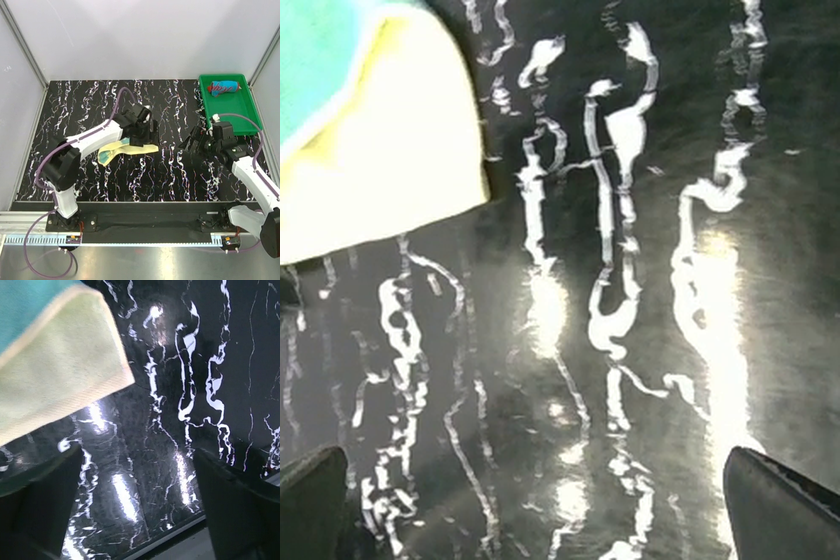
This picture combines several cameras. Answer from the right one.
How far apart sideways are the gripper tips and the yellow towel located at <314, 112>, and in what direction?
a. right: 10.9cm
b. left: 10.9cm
b
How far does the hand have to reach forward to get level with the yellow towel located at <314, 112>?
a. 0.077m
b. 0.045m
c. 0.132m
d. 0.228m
d
